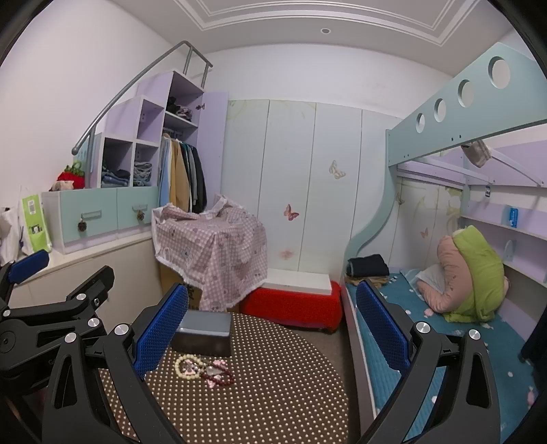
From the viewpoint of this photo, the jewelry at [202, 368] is 35.9 centimetres away.
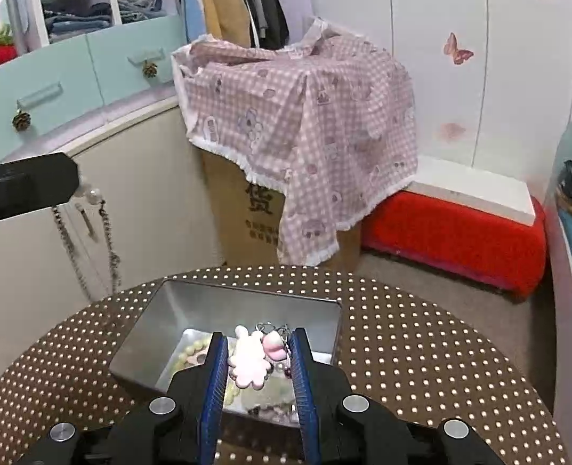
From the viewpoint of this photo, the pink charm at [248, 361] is 11.2 centimetres away.
